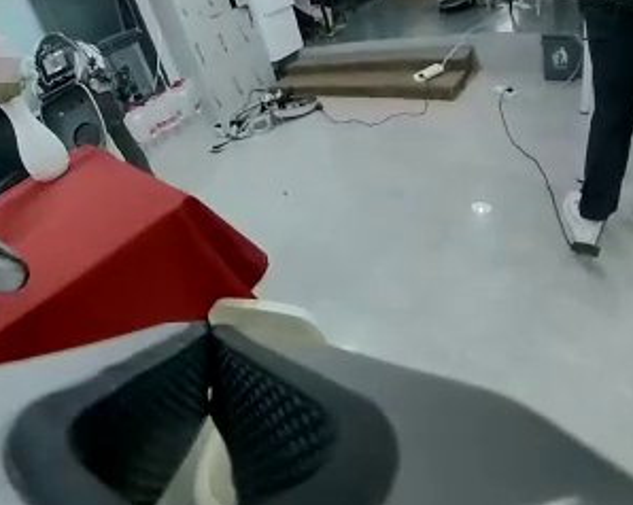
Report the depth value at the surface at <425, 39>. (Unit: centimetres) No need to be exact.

Its depth is about 241 centimeters.

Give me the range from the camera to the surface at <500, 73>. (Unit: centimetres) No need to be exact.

Depth: 222 centimeters.

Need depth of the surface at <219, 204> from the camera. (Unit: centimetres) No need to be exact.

176 centimeters, roughly.

